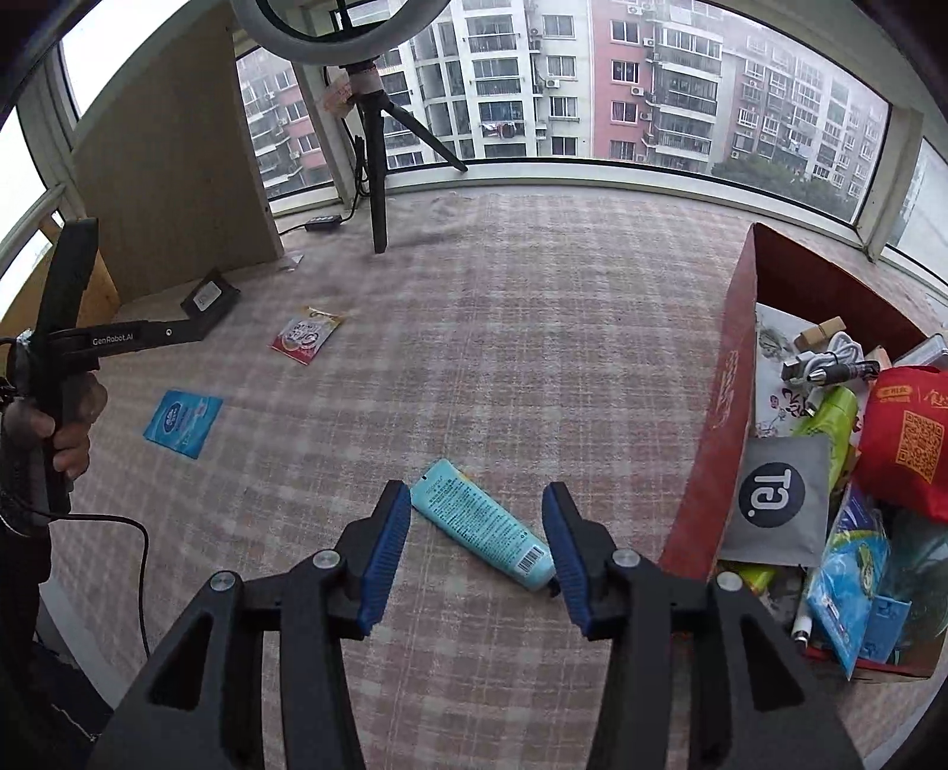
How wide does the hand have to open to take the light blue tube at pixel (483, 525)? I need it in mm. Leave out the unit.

32

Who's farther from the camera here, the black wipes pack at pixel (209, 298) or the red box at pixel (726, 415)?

black wipes pack

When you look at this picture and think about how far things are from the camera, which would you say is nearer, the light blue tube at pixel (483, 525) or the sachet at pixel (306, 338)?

light blue tube

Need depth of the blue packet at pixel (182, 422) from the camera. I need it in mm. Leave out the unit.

288

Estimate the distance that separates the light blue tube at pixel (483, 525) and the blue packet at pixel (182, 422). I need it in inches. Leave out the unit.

13

